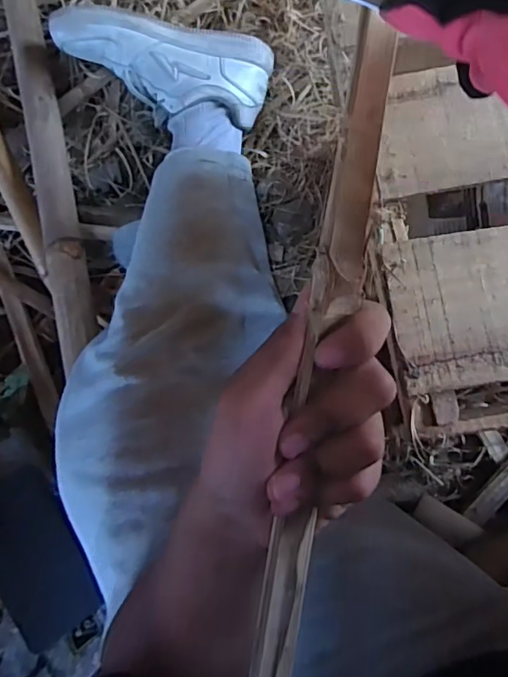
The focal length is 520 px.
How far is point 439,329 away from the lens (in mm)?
290

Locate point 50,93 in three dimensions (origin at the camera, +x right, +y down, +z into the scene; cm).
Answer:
(-27.6, -34.6, 72.2)

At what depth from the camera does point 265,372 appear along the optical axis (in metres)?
0.24

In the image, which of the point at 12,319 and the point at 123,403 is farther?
the point at 12,319

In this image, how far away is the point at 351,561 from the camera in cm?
46.5

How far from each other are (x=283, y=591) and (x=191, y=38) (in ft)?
2.10

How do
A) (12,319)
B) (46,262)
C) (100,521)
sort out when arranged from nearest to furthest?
(100,521)
(46,262)
(12,319)

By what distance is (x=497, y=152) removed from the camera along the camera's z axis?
29.4cm

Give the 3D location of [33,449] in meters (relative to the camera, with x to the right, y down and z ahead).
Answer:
(-0.231, 0.109, 0.655)

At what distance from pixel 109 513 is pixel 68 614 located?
0.573ft

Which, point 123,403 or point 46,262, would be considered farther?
point 46,262

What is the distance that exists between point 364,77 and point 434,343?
15.3 centimetres

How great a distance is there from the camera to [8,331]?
2.527 ft

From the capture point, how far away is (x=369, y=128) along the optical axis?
220mm

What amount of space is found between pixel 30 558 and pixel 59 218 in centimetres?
36.9

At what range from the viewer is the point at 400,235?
1.020ft

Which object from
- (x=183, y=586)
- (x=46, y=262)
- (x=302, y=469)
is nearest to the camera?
(x=302, y=469)

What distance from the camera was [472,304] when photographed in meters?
0.29

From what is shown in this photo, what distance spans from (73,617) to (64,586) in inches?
1.19

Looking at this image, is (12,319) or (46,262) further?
(12,319)

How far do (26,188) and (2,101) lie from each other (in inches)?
6.52

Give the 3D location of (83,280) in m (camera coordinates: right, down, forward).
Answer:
(-0.193, -0.077, 0.650)

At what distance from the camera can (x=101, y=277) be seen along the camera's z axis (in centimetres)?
75.5
